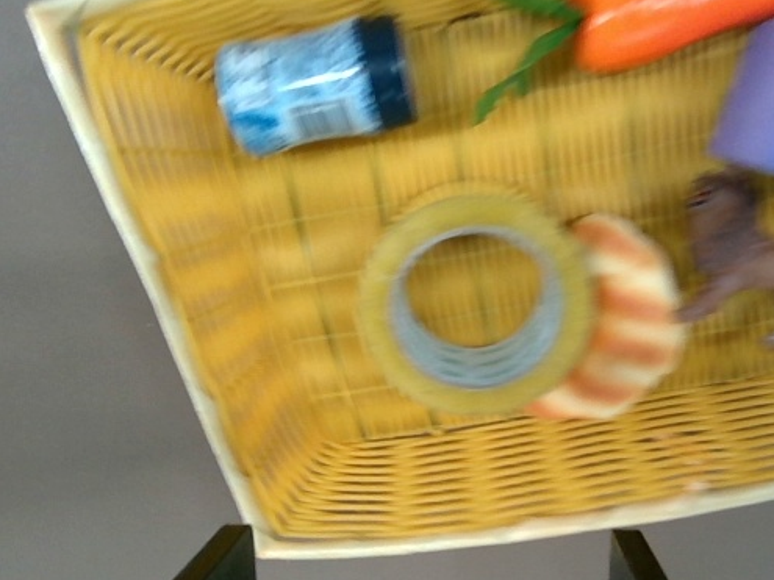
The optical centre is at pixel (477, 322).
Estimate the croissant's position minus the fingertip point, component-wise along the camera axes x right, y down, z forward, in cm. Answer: (8.5, -5.2, 14.3)
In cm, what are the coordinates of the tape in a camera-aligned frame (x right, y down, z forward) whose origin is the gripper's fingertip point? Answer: (0.9, -7.1, 17.5)
